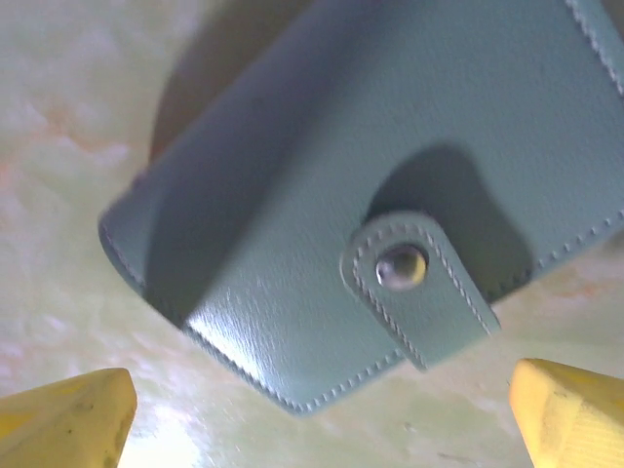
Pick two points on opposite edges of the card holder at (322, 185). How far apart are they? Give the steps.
Physical span: about 7.3 cm
Opposite edges: (279, 40), (494, 301)
Span in pixels = sqrt((494 - 279)^2 + (301 - 40)^2) = 338 px
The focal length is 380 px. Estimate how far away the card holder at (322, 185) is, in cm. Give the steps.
Depth = focal length * physical span / span in pixels = 380 * 7.3 / 338 = 8.2 cm
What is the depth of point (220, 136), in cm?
8.1
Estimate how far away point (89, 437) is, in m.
0.08
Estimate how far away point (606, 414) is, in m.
0.06
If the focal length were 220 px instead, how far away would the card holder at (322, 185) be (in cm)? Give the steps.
Depth = focal length * physical span / span in pixels = 220 * 7.3 / 338 = 4.8 cm
